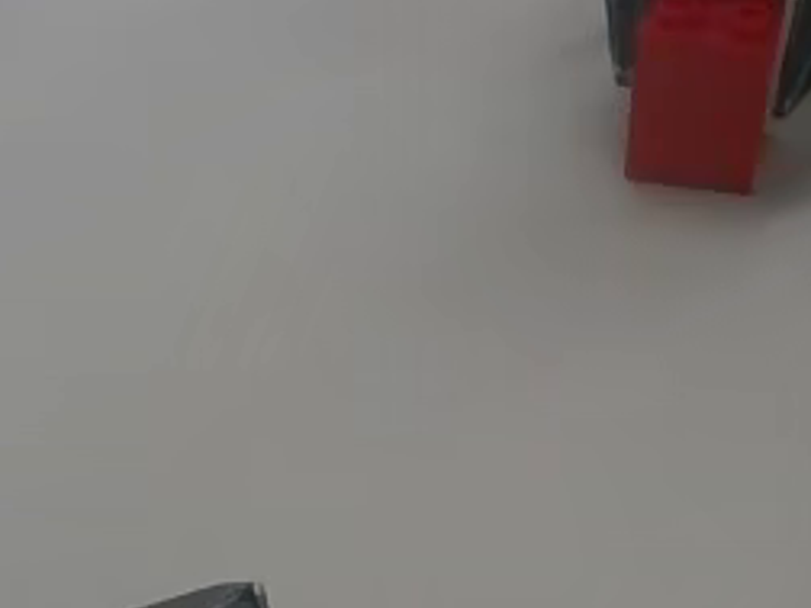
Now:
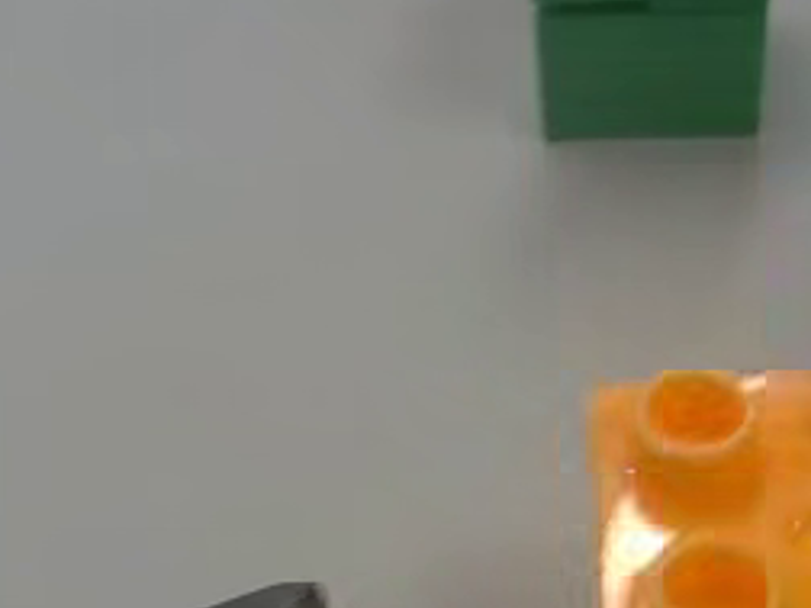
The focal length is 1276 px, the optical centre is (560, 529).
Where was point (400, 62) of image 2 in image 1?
[470, 307]
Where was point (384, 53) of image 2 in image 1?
[462, 296]
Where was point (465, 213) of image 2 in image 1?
[458, 439]
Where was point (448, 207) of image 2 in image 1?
[450, 431]
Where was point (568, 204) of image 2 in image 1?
[532, 453]
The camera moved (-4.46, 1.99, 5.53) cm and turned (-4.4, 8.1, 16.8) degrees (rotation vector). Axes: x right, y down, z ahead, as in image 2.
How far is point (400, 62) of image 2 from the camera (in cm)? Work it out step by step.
Same point in image 1: (470, 307)
Lens distortion: small
Without the rotation = (470, 307) rotated by (4.4, -8.1, -16.8) degrees = (207, 263)
Disparity in y = 263 − 62 = 201 px
Pixels from centre = 263 − 529 = -266 px
Depth = (focal length × move down − pixels from centre × move ahead) / disparity = (1276 × 1.99 − (-266) × 5.53) / 201 = (2539.24 − (-1470.98)) / 201 = 4010.22 / 201 = 20.0 cm
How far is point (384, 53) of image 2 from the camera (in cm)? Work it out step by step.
Same point in image 1: (462, 296)
Lens distortion: small
Without the rotation = (462, 296) rotated by (4.4, -8.1, -16.8) degrees = (195, 254)
Disparity in y = 254 − 53 = 201 px
Pixels from centre = 254 − 529 = -275 px
Depth = (focal length × move down − pixels from centre × move ahead) / disparity = (1276 × 1.99 − (-275) × 5.53) / 201 = (2539.24 − (-1520.75)) / 201 = 4059.99 / 201 = 20.2 cm
